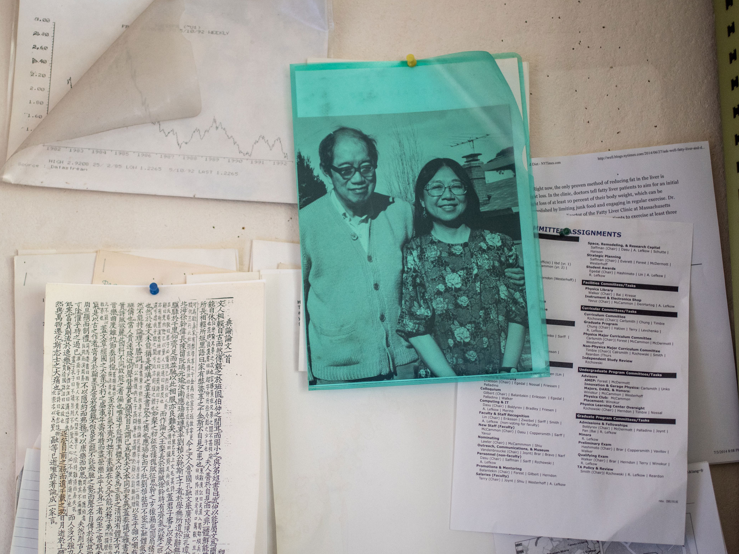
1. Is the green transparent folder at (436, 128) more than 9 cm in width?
Yes
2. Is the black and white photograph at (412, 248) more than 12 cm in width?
Yes
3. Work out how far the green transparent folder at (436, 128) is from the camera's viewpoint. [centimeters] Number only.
59.8
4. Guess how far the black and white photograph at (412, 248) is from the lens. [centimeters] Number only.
59.2
